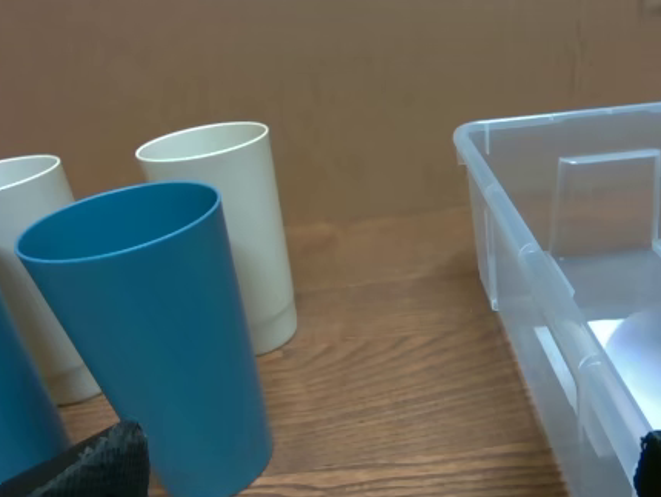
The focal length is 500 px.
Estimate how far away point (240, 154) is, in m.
0.320
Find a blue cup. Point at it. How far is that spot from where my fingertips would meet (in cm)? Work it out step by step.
Where the fingertips would meet: at (392, 447), depth ≈ 9.5 cm
Blue cup: at (123, 254), depth ≈ 19.9 cm
Ahead = object depth − fingertip depth = 19.9 − 9.5 = 10.4 cm
Right of the fingertips ≈ -10.9 cm
Down from the fingertips ≈ -4.0 cm
Total distance = √(ahead² + right² + down²) = √(10.4² + (-10.9)² + (-4.0)²) = 15.6 cm
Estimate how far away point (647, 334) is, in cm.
34.1
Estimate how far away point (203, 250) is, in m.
0.224
